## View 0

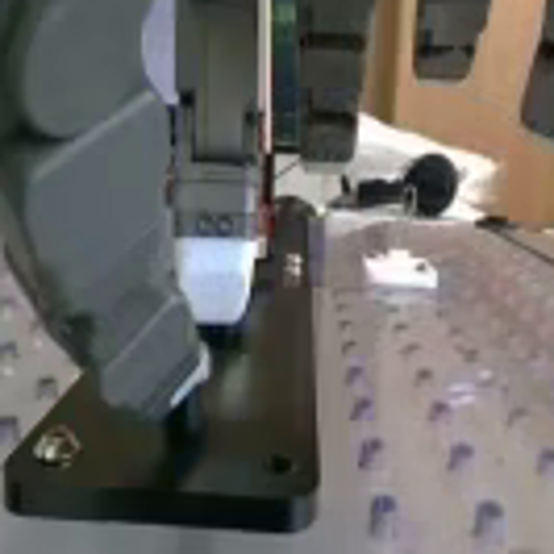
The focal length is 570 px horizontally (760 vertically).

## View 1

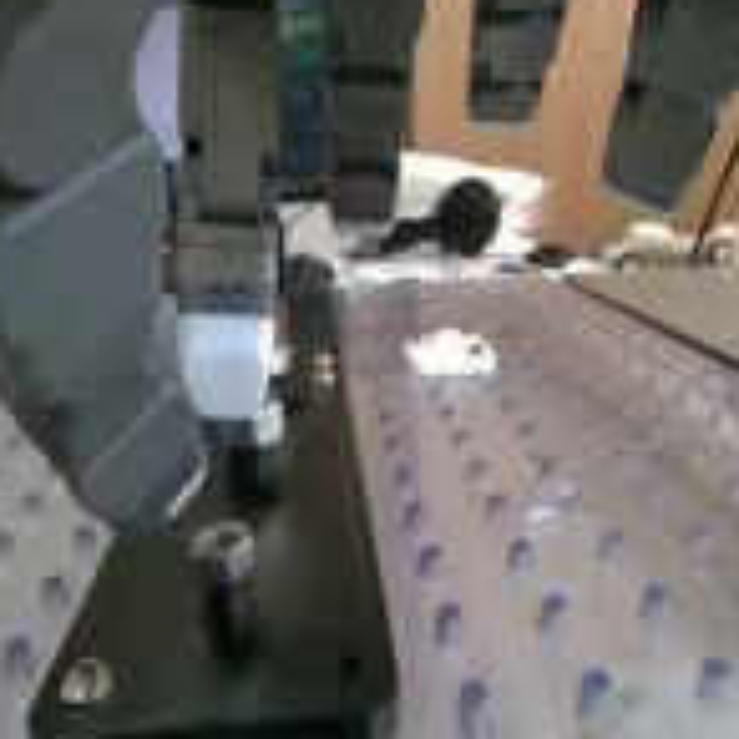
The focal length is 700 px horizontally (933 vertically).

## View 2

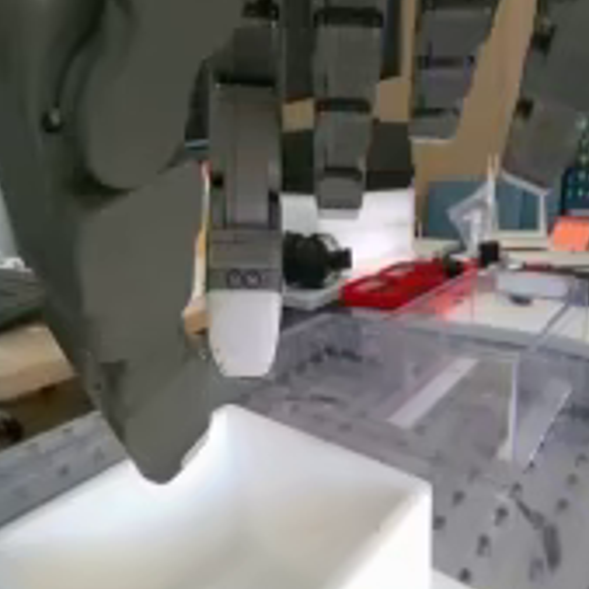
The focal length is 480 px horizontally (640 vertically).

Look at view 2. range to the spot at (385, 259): 133.1 cm.
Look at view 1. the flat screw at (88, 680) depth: 13.1 cm.
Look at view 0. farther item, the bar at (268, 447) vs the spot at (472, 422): The spot at (472, 422).
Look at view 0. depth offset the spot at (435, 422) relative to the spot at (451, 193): -95.7 cm.
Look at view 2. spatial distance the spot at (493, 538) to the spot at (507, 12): 295.9 cm.
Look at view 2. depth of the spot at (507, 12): 264.8 cm.
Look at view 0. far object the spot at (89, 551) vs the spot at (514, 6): The spot at (514, 6).
